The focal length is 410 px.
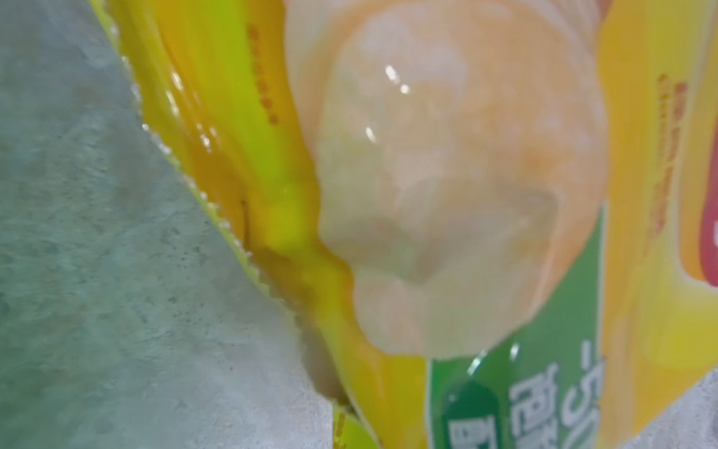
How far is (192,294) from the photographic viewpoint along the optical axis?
0.14 metres

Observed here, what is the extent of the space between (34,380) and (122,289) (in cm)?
3.4

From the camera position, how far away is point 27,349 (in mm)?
132

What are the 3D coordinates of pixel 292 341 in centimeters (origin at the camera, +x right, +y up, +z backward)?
(-2.2, -3.7, -14.2)

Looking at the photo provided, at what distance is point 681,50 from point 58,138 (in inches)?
6.19

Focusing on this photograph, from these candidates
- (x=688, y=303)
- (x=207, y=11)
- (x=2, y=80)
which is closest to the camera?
(x=207, y=11)

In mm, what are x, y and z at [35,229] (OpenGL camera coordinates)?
(-92, -1, -131)

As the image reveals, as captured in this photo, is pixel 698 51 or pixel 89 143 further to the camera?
pixel 89 143

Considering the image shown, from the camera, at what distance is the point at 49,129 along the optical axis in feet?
0.43

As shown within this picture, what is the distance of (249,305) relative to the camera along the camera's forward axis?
0.14m

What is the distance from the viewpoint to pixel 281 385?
0.465 ft

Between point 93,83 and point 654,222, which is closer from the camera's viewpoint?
point 654,222

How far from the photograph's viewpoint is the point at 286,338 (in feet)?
0.46

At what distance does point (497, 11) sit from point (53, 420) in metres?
0.16

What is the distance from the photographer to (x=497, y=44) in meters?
0.05

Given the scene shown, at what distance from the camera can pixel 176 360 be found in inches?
5.41

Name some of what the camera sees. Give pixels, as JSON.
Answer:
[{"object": "yellow chip bag", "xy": [477, 165]}]

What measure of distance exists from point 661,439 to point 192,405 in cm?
19.6
